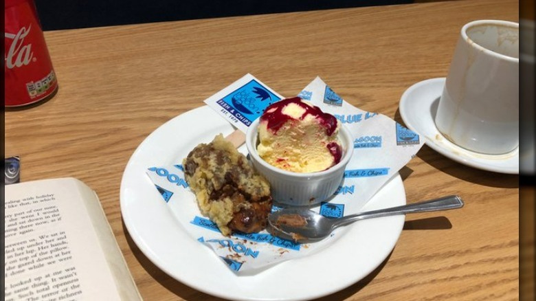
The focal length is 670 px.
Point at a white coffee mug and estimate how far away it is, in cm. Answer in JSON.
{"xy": [483, 88], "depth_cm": 47.9}
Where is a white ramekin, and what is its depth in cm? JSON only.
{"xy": [299, 181], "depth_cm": 45.4}
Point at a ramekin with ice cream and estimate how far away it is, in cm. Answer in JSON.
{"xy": [299, 151], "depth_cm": 47.2}
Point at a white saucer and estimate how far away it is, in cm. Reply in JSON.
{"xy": [427, 128], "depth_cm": 53.7}
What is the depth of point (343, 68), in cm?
62.5
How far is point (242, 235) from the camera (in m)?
0.441
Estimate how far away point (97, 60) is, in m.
0.622
